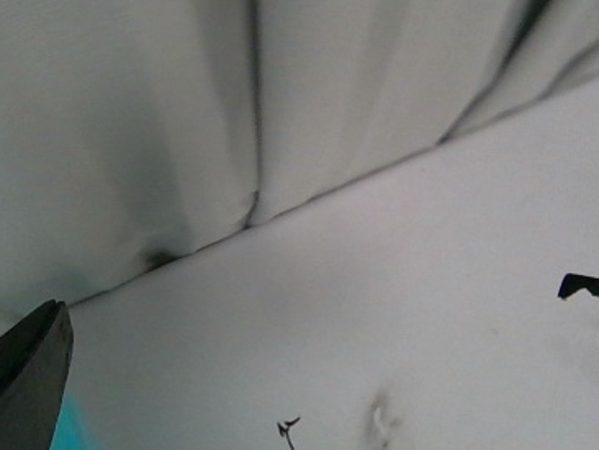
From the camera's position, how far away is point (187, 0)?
0.636 feet

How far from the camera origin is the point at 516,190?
41.4cm

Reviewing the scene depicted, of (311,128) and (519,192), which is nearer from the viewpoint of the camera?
(311,128)

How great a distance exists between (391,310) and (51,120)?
0.23 metres

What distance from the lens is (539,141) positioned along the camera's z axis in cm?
43.4

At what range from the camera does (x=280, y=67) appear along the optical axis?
0.24m

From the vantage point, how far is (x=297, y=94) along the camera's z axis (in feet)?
0.85

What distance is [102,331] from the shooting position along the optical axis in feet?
1.17

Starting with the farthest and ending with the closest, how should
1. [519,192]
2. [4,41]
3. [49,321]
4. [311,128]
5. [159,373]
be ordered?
[519,192]
[159,373]
[311,128]
[4,41]
[49,321]

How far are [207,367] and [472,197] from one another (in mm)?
190

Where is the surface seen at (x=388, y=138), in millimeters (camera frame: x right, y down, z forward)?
(49, -48, 359)

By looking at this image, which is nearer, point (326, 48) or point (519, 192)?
point (326, 48)

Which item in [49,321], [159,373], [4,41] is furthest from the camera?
[159,373]

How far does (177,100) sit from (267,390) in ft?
0.57

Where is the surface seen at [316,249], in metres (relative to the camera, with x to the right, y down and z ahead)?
(0.010, 0.014, 0.388)

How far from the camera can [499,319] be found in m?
0.37

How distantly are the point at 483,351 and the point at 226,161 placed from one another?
175 millimetres

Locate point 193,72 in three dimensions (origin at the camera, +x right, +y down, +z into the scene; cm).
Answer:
(-3.7, -5.4, 22.5)

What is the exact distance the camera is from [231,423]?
1.107 feet

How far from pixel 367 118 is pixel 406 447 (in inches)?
6.43

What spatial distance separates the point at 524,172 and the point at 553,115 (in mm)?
56

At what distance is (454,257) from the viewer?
1.275 ft

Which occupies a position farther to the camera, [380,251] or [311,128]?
[380,251]
